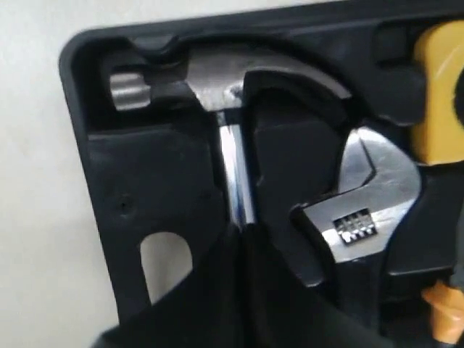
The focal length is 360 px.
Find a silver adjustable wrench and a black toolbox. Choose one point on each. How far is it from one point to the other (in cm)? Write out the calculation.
Silver adjustable wrench: pixel (358, 220), depth ≈ 15.5 cm
Black toolbox: pixel (148, 159), depth ≈ 14.3 cm
Difference across the image ≈ 9.1 cm
Depth difference = 15.5 - 14.3 = 1.2 cm
Straight-line distance = sqrt(difference across the image^2 + depth difference^2) = sqrt(9.1^2 + 1.2^2) = 9.2 cm
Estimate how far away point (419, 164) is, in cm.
15.3
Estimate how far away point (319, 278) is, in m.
0.165
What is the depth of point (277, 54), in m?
0.142
